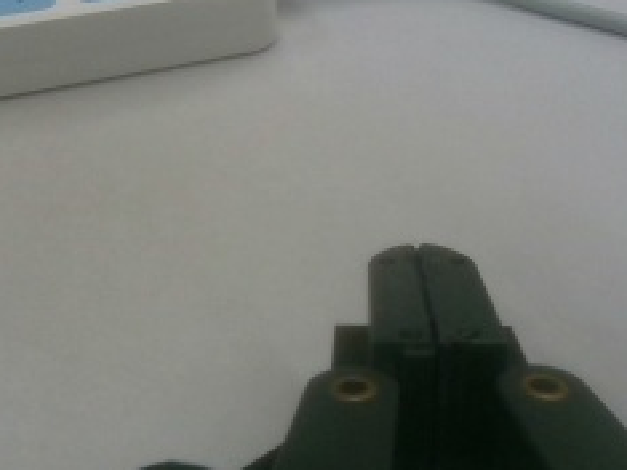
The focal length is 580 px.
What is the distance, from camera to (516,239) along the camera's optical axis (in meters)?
0.18

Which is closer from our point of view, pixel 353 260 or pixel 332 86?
pixel 353 260

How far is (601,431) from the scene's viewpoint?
0.06 meters

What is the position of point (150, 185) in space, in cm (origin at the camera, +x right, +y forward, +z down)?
(-5.3, 19.7, -1.6)

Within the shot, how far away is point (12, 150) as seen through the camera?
0.21m

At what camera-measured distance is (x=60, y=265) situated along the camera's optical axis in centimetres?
18.0

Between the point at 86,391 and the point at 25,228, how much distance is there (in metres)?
0.06

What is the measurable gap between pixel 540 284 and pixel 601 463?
0.12 meters

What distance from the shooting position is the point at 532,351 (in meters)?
0.16

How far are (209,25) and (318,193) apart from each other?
0.262ft

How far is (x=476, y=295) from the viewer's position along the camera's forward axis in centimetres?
9.1

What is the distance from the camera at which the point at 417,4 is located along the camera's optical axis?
0.25 m

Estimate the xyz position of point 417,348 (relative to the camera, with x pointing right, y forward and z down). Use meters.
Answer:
(0.015, 0.080, 0.016)

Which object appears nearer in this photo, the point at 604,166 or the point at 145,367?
the point at 145,367

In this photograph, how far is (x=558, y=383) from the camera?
70 millimetres

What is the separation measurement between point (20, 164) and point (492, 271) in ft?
0.53

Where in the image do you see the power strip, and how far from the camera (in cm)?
(28, 14), 20.6 cm
